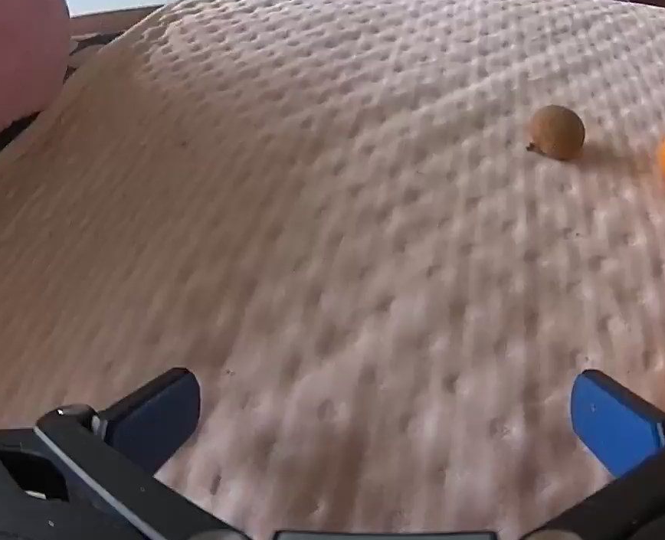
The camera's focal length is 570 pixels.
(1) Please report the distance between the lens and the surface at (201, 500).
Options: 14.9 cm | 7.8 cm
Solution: 14.9 cm
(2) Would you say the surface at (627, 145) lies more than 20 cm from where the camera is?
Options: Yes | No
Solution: Yes
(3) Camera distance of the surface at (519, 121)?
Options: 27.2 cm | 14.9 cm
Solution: 27.2 cm
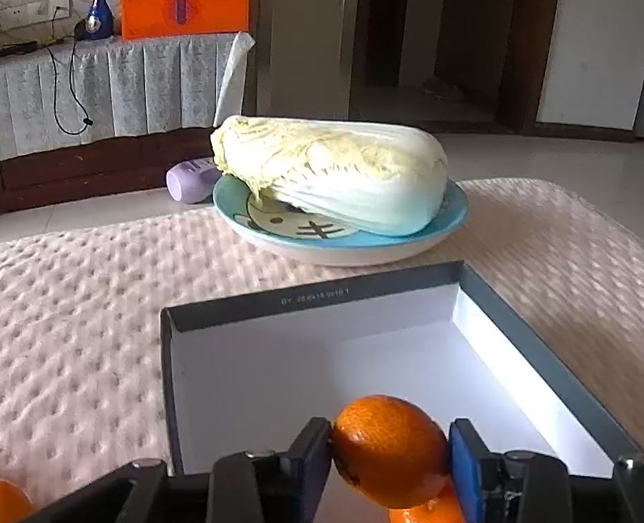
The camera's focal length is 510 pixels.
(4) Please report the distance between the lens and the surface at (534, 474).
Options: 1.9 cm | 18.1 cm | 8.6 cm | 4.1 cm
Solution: 8.6 cm
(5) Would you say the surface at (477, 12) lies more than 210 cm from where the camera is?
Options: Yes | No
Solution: Yes
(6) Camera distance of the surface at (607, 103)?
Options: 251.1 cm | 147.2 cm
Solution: 251.1 cm
